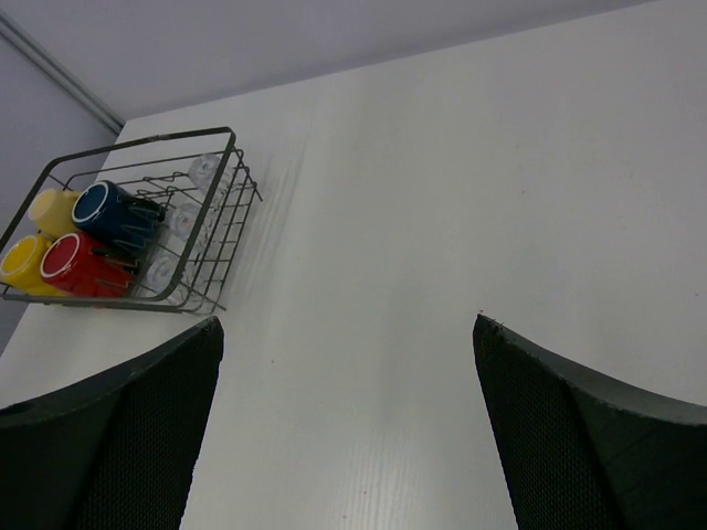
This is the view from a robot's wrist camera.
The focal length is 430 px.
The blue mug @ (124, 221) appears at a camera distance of 62.6 cm.
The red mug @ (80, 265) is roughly 7.6 cm across.
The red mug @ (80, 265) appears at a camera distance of 57.2 cm.
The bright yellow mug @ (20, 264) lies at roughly 61.3 cm from the camera.
